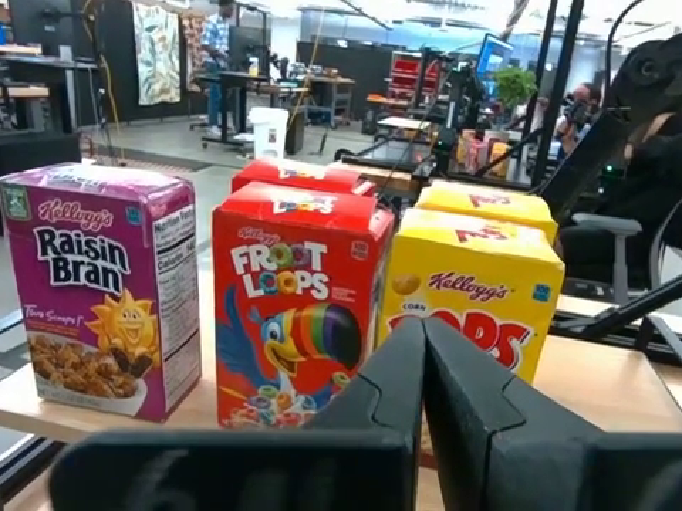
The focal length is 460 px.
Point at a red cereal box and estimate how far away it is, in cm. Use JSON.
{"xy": [274, 171], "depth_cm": 26.1}
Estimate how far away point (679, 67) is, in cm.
47.2
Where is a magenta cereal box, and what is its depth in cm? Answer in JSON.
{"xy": [98, 219], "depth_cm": 20.2}
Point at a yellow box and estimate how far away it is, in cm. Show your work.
Location: (476, 267)
Edge pixels: (389, 264), (555, 312)
Size in pixels = sqrt((555 - 389)^2 + (312 - 264)^2) = 173 px
Physical size ≈ 7.4 cm
Depth = focal length * physical size / size in pixels = 460 * 7.4 / 173 = 19.7 cm
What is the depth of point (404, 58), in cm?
463.7
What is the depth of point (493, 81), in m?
2.324
